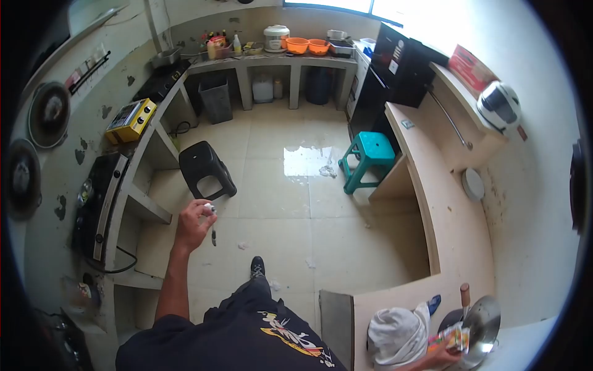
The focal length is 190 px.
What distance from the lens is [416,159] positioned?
3.090 feet

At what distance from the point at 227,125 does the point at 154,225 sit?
136.6 cm

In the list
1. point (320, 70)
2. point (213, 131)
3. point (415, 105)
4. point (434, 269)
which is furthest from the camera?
point (213, 131)

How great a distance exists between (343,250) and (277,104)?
6.253 ft

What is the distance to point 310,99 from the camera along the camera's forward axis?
217.5 cm

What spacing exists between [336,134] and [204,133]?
1514mm

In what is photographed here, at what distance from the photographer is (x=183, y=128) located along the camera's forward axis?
171.0 centimetres

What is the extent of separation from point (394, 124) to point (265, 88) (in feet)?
5.32

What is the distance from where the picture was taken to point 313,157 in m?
1.84

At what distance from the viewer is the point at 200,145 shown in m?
1.25

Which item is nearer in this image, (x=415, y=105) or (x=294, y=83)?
(x=415, y=105)

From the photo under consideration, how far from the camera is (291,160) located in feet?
5.87

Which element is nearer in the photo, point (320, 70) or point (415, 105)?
point (415, 105)

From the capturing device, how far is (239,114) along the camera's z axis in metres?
2.04

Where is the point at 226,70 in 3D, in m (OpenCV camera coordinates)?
(-0.724, -1.207, 1.594)

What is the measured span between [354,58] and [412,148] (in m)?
1.39

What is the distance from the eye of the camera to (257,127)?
2.00 m

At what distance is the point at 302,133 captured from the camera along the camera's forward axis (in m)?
1.97

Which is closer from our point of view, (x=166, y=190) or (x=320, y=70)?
(x=166, y=190)

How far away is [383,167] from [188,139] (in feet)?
6.58

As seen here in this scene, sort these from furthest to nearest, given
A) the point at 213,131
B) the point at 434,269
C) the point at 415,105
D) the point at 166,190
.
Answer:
the point at 213,131
the point at 166,190
the point at 415,105
the point at 434,269

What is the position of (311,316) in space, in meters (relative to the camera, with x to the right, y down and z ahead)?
(0.112, 0.949, 1.158)

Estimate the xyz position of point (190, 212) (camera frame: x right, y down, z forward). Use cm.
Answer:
(-23.8, 5.5, 37.5)
